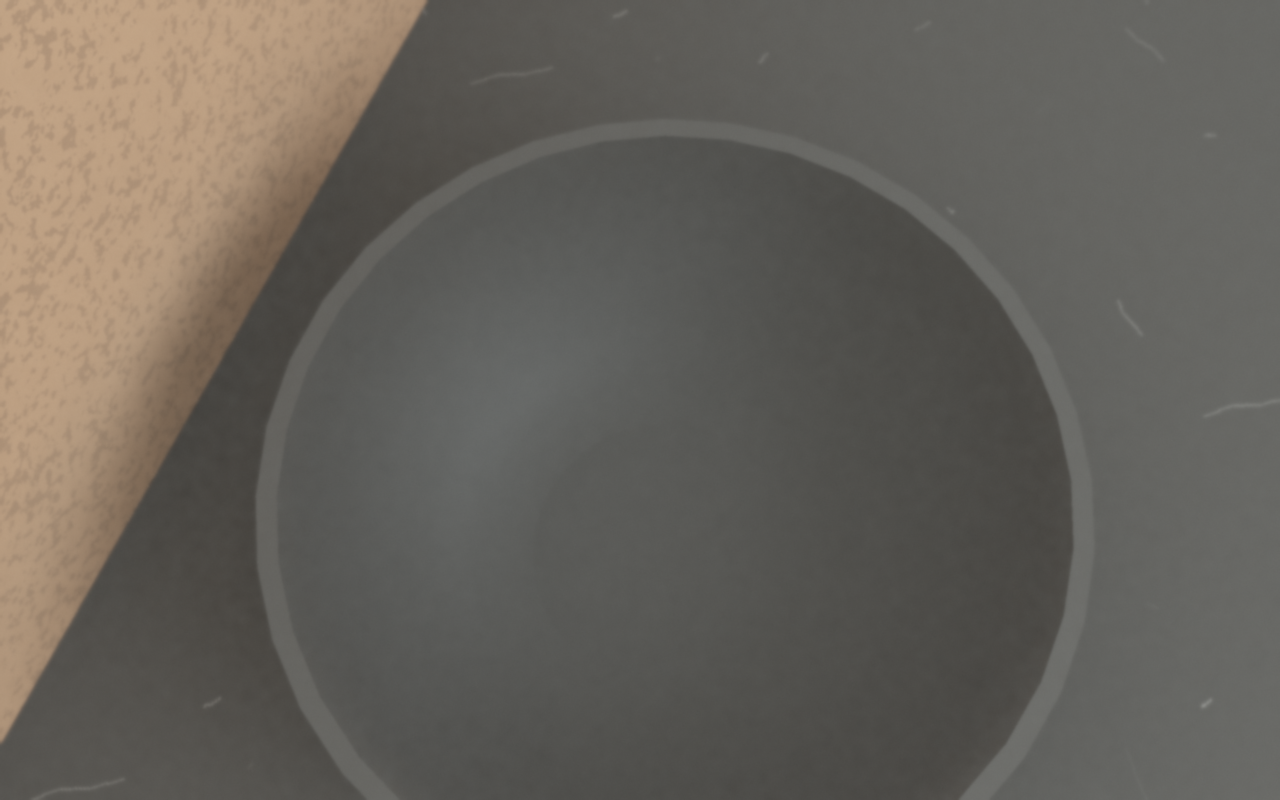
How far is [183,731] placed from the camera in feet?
0.773

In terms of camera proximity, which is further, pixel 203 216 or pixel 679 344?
pixel 679 344

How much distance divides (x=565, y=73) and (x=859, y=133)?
0.059 metres

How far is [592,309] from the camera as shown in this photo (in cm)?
24.6

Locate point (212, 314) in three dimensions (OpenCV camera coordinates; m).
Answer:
(-0.075, -0.015, 0.246)

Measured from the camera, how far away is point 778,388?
249 millimetres

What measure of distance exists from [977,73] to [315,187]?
0.434 feet

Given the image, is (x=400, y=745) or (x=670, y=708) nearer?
(x=400, y=745)

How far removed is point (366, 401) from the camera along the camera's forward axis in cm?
22.6

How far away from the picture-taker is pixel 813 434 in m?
0.248

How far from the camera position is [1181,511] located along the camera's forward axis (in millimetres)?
250

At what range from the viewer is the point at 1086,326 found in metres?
0.261

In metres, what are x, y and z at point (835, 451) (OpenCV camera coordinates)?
(0.034, 0.009, 0.246)

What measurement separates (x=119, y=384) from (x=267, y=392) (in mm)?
35

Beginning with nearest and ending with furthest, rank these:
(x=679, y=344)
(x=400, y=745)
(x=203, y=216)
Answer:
(x=400, y=745)
(x=203, y=216)
(x=679, y=344)

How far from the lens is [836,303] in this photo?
0.239 metres

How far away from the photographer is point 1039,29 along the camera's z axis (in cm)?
28.2

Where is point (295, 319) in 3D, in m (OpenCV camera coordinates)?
(-0.064, -0.015, 0.260)

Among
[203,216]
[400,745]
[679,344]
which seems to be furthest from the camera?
[679,344]

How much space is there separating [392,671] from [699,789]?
0.172 ft

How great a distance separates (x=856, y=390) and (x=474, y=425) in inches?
2.63
